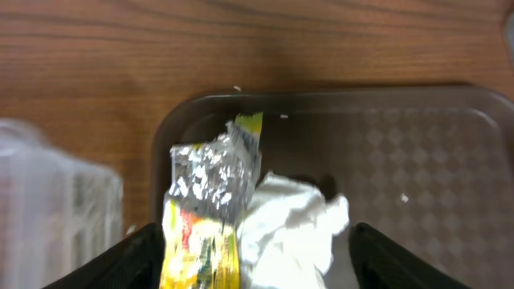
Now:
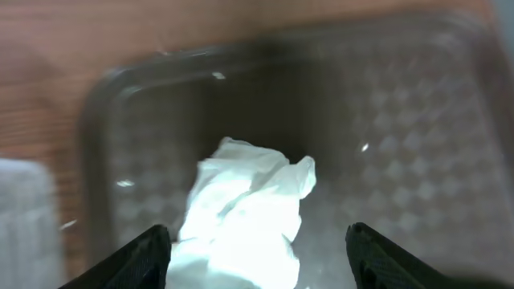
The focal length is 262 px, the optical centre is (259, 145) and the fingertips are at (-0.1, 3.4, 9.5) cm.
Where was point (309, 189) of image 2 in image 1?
[342, 227]
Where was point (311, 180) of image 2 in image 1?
[344, 219]
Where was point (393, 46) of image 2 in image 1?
[437, 112]
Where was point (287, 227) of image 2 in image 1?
[319, 259]
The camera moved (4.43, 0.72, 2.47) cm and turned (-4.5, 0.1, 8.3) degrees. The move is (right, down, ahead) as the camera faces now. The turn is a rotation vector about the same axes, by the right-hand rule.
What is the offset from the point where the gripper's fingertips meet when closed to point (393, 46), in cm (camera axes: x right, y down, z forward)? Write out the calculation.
Same point in image 1: (437, 112)
Lens distortion: small
With the camera's turn undone = (437, 112) rotated by (4.5, -0.1, -8.3) degrees = (431, 65)
Shift in x = 431 - 393 = 38 px
Pixels from centre = 431 - 259 = 172 px
Depth = (focal length × move right - pixels from centre × move ahead) / shift = (262 × 4.43 - 172 × 2.47) / 38 = (1160.66 - 424.84) / 38 = 735.82 / 38 = 19.4 cm
Right of the camera ≈ 10.2 cm
Down from the camera ≈ -7.3 cm
Offset = (right, down, depth) - fingertips = (10.2, -7.3, 19.4) - (-0.1, 3.4, 9.5) = (10.3, -10.7, 9.9) cm
Is that point where the fingertips would close? no
